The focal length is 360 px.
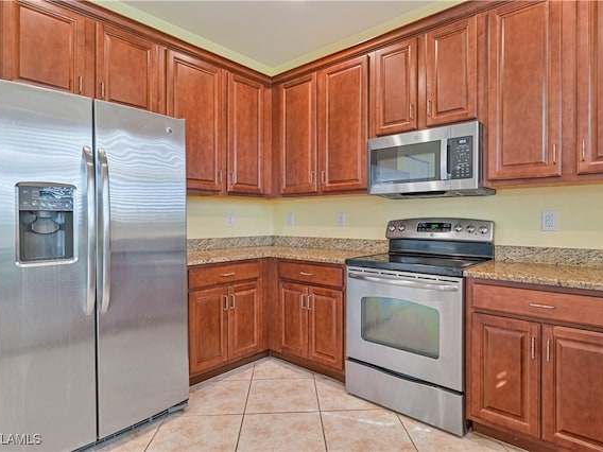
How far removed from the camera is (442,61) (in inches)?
88.4

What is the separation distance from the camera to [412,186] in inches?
91.9

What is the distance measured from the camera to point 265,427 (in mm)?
2039

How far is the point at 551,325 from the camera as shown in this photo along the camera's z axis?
5.44ft

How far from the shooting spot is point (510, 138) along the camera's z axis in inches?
79.3

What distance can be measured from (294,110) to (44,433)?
8.55 ft

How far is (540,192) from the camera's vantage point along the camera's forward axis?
2178 mm

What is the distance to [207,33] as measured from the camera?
2.80m

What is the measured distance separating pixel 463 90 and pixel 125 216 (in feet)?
6.72

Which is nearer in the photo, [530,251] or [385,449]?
[385,449]

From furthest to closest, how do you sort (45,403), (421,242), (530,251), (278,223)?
(278,223)
(421,242)
(530,251)
(45,403)

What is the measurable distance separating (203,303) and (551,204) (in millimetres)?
2291

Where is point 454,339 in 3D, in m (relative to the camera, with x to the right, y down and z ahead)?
(0.82, 0.60, 1.92)

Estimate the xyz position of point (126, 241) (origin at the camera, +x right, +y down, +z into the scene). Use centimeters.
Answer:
(-90, 8, 190)

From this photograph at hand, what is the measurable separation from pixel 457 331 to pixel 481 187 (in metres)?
0.85

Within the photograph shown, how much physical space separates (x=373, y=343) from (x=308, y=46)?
2.37 metres

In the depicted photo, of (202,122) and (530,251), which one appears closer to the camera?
(530,251)

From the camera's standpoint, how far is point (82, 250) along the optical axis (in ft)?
5.73

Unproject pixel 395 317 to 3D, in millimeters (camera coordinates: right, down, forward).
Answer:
(567, 554, 2182)

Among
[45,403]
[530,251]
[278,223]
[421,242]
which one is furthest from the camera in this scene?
[278,223]

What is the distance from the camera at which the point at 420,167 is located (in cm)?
231

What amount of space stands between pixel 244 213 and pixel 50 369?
200 centimetres

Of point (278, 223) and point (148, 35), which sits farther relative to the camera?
point (278, 223)
